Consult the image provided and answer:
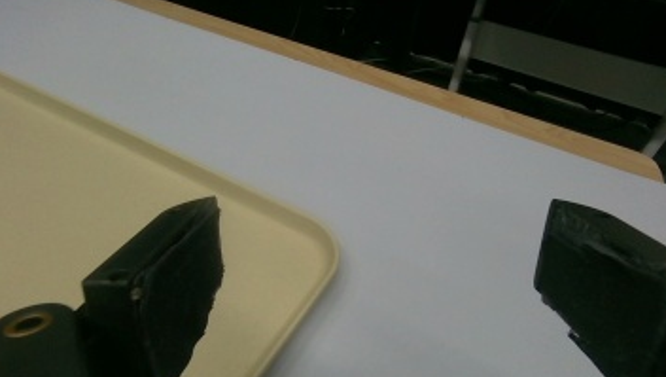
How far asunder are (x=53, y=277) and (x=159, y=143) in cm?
13.7

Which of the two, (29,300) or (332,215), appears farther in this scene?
(332,215)

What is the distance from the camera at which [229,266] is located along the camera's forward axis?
23.4 cm

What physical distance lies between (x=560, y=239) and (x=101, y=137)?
12.79 inches

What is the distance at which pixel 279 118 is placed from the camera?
1.225 ft

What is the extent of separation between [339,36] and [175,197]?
161.7 cm

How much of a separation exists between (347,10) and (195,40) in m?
1.327

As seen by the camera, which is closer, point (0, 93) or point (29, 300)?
point (29, 300)

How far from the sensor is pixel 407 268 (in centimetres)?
24.9

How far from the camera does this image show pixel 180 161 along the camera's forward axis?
290 mm

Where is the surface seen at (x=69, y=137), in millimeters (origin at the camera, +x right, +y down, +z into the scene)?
(-198, -38, 311)

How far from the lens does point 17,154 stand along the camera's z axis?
0.290m

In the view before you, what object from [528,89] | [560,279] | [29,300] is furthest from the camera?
[528,89]

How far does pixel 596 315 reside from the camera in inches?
2.96

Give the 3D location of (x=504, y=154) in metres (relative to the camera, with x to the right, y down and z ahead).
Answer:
(0.153, -0.030, 0.367)

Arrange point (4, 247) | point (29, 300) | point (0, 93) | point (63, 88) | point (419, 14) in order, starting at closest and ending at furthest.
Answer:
point (29, 300) → point (4, 247) → point (0, 93) → point (63, 88) → point (419, 14)

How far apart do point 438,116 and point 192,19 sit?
0.416m

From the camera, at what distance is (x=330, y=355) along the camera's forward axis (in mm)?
199

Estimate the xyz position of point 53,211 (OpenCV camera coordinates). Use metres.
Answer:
(-0.170, 0.014, 0.251)

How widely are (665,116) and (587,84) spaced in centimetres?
26.4

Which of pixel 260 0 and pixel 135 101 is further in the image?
pixel 260 0

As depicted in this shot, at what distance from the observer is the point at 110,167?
29.0cm

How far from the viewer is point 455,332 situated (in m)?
0.216
